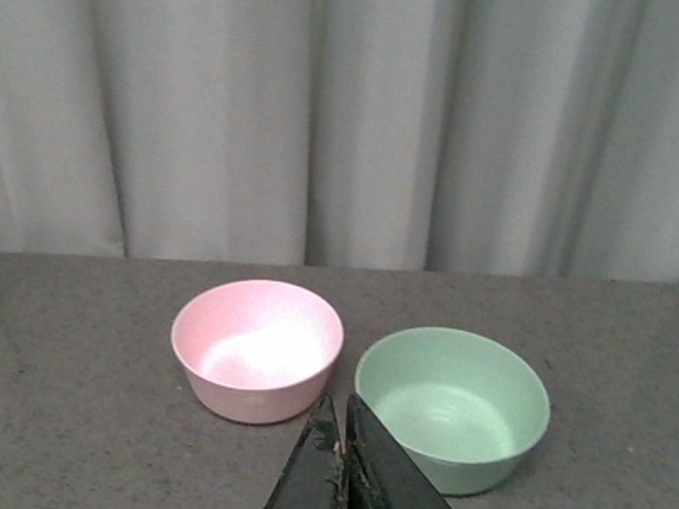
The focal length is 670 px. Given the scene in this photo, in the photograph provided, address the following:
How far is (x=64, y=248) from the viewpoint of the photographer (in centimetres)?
61.2

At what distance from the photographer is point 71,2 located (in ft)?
1.58

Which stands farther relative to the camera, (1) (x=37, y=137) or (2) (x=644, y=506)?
(1) (x=37, y=137)

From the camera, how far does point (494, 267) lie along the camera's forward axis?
65.7 centimetres

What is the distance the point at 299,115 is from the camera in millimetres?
552

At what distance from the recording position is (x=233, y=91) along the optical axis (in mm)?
524

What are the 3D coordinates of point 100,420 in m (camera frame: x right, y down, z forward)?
(-0.163, 0.113, 0.442)

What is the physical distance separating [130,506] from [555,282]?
0.42 meters

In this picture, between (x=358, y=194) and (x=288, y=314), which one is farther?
(x=358, y=194)

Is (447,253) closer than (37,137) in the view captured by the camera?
No

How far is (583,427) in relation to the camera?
1.552ft

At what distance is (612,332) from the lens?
1.869 feet

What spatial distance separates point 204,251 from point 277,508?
56.0cm

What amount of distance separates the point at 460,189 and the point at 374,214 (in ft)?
0.27

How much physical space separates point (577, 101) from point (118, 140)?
0.38 m

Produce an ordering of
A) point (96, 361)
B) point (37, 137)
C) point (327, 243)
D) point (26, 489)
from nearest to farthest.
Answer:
point (26, 489)
point (96, 361)
point (37, 137)
point (327, 243)

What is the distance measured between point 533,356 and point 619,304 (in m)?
0.12

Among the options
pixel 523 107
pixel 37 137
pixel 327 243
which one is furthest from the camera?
pixel 327 243

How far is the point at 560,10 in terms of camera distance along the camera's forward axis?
1.732 feet

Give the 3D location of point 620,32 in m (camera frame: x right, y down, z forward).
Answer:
(0.223, -0.177, 0.562)

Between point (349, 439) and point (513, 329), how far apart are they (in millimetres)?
497

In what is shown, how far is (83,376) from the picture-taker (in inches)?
18.79

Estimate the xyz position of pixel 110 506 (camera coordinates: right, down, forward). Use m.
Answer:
(-0.137, 0.151, 0.386)
